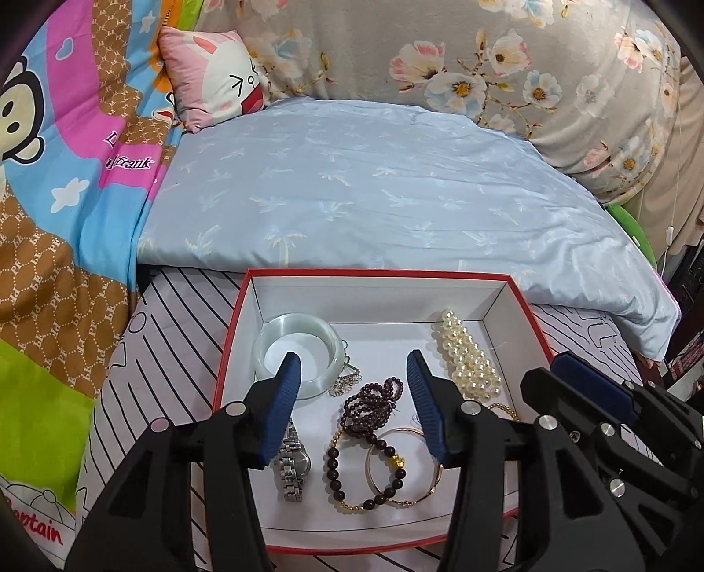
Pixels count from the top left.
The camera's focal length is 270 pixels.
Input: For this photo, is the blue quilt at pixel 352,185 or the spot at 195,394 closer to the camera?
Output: The spot at 195,394
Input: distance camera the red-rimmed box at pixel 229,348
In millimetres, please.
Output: Approximately 151 mm
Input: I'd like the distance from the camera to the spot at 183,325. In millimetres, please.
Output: Approximately 218 mm
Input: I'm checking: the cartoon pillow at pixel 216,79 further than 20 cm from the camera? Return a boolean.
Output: True
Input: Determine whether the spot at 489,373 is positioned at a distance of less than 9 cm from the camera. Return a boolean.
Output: False
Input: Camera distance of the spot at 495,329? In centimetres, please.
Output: Approximately 23.8 cm
